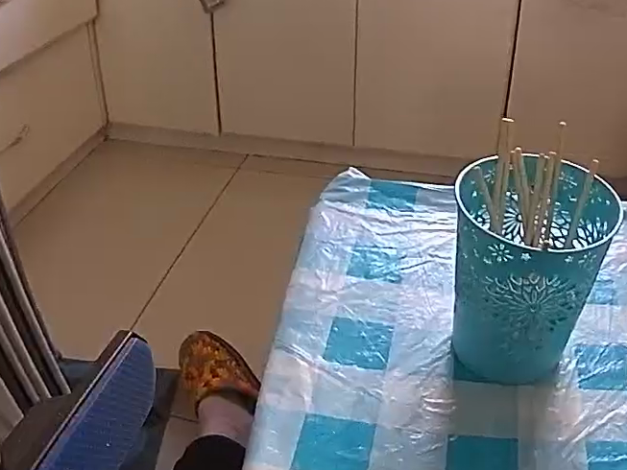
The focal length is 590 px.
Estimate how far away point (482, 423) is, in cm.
43.2
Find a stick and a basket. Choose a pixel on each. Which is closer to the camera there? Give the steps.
Stick: pixel (582, 199), depth ~ 46.3 cm
Basket: pixel (523, 298), depth ~ 40.7 cm
Compare the depths: 40.7 < 46.3
Answer: basket
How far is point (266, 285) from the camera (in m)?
1.182
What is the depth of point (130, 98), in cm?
153.7
